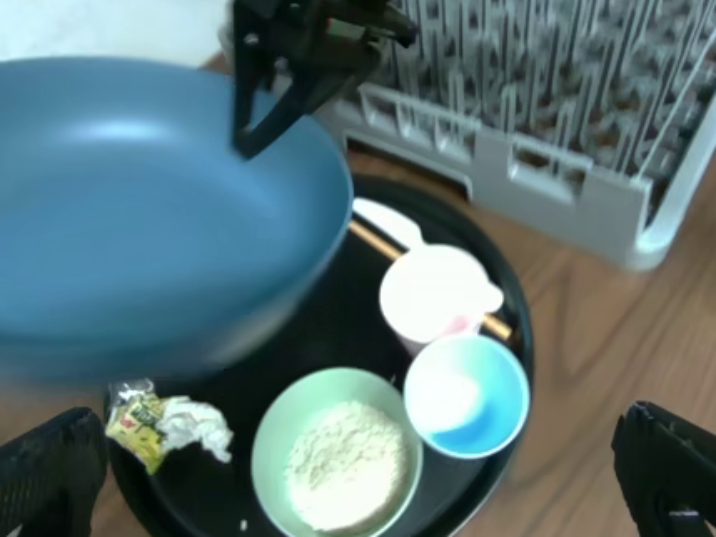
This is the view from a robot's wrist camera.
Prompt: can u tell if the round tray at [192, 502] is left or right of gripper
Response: Should be left.

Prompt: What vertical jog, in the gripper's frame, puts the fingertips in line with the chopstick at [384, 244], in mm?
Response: The TCP, moving up or down in the gripper's own frame to center on the chopstick at [384, 244], needs to go 153 mm down.

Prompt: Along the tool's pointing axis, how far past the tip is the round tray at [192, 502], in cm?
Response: 21.0 cm more.

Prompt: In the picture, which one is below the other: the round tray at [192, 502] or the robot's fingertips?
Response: The round tray at [192, 502] appears below the robot's fingertips in the picture.

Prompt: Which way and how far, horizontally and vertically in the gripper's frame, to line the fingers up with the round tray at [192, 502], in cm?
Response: Move 12.8 cm to the left and 28.7 cm down.

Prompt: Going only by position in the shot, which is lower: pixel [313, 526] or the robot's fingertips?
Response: Pixel [313, 526] is lower in the shot.

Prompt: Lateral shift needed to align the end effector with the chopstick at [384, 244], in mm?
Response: 22 mm to the right, approximately.

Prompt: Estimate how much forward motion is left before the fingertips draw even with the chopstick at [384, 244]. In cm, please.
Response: I'd say 38.6 cm.

